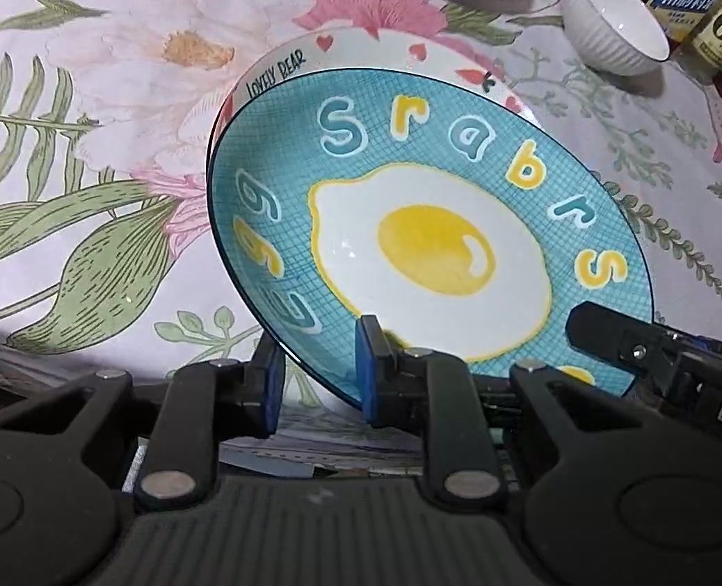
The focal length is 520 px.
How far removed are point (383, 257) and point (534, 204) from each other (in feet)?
0.292

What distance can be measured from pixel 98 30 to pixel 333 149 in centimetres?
19.1

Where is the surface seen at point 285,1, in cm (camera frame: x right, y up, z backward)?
(-5.2, 20.7, -32.6)

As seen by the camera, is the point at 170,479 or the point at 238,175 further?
the point at 238,175

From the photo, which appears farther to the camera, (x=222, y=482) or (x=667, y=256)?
(x=667, y=256)

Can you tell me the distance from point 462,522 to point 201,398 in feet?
0.166

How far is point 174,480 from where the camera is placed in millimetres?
64

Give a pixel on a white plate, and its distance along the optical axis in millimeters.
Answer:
(312,53), 267 millimeters

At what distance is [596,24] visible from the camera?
34.9 cm

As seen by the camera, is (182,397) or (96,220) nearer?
(182,397)

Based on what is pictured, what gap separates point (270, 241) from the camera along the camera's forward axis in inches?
7.68

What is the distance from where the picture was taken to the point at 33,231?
22.4cm

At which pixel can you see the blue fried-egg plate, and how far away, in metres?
(423,230), 0.229 metres

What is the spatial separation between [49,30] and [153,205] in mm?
156

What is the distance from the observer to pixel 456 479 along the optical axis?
0.067 metres

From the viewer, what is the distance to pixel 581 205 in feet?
0.794

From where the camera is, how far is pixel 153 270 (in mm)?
239

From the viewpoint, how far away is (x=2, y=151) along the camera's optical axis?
231mm

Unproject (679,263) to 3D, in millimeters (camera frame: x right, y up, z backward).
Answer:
(253, 13, -356)
